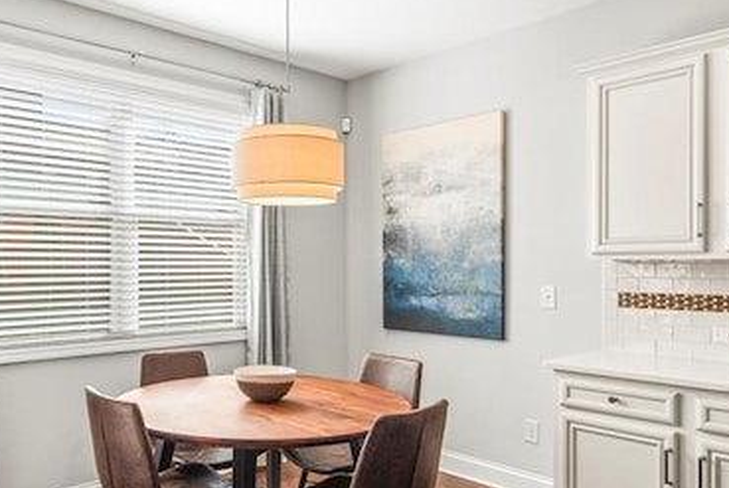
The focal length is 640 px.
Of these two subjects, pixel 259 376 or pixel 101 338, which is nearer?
pixel 259 376

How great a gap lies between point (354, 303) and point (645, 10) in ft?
8.16

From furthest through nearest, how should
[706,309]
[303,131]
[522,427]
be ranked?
[522,427] > [706,309] > [303,131]

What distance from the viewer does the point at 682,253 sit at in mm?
2903

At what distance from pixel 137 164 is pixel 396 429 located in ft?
7.78

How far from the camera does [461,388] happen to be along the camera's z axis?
407cm

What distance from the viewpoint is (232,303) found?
13.3ft

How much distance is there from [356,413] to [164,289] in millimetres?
1806

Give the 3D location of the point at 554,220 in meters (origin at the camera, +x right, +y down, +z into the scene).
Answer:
(1.02, -0.12, 3.70)

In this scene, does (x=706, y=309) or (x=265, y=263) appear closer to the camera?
(x=706, y=309)

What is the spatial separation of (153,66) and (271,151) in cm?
172

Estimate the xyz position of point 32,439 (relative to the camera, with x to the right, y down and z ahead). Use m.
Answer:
(-1.67, 0.99, 3.02)

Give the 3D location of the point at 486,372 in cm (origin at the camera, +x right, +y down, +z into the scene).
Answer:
(72, 78, 395)

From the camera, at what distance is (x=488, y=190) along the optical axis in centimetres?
394

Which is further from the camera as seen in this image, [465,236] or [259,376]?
[465,236]

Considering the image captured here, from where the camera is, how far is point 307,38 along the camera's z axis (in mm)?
3951

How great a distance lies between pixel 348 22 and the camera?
3713mm

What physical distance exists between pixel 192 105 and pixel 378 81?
55.1 inches

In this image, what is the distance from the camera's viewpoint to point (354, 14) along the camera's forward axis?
3601 millimetres

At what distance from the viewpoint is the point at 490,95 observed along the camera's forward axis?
3986mm

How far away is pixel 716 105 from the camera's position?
2.83 meters

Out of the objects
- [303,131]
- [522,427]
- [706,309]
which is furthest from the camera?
[522,427]

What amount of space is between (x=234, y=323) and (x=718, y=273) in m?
2.61
